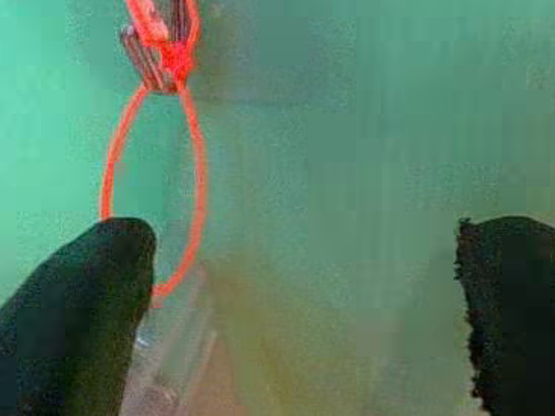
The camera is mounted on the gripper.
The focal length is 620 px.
Of the spot at (310, 299) and the spot at (484, 138), which one is farther from the camera? -> spot at (310, 299)
Estimate depth: the spot at (543, 164). Answer in centimeters. A rough figure will do. Leave out the unit. -> 9
Checking: how far is the spot at (519, 331) from the spot at (310, 299)? Answer in centimeters. A rough figure will do. Leave out the unit. -> 5
Is the spot at (40, 383) less than 3 cm out from the lens? True or false? -> False.
Nearer to camera: the spot at (304, 208), or the spot at (519, 331)? -> spot at (519, 331)
In three-dimensional space, how far apart are the spot at (40, 383) and the spot at (543, 164)? Answer in centimeters. A rough figure will do. Leave out the unit. -> 8
What's the straight distance from the spot at (31, 349) over to the spot at (304, 208)? Answer in centimeters. A rough figure will do. Leave out the unit. -> 6
Has the spot at (31, 349) got more than 20 cm of space between it and the camera? True or false? -> False.
